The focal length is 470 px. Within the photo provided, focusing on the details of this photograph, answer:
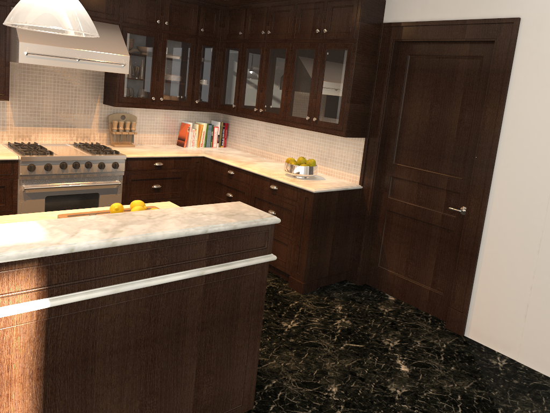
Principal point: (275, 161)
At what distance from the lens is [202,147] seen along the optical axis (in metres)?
5.60

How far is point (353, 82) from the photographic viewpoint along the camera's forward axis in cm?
397

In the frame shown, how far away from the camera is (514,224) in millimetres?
3292

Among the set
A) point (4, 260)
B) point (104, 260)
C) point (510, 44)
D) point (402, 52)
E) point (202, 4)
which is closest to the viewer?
point (4, 260)

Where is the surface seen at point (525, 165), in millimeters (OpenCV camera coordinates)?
(1705, 25, 3227)

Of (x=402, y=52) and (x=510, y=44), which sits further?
(x=402, y=52)

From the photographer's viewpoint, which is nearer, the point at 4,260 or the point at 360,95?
the point at 4,260

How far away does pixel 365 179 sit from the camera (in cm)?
425

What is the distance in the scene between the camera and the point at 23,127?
177 inches

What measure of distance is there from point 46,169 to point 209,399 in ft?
8.79

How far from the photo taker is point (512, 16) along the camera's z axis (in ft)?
10.7

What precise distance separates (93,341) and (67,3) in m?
1.22

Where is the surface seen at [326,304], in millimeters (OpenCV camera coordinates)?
(422, 1164, 3865)

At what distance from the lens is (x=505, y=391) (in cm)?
292

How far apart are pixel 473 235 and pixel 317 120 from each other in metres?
1.62

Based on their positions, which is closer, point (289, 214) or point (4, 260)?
point (4, 260)

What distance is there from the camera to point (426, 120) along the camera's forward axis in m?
3.89

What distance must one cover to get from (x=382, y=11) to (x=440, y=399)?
2.96 m

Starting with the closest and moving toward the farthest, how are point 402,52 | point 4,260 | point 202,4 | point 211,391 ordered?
point 4,260
point 211,391
point 402,52
point 202,4

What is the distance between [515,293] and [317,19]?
107 inches

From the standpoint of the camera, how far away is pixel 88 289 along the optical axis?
170 cm

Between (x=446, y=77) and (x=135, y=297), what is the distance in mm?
2945

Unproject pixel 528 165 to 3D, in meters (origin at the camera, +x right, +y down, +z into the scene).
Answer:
(1.72, 0.03, 3.22)
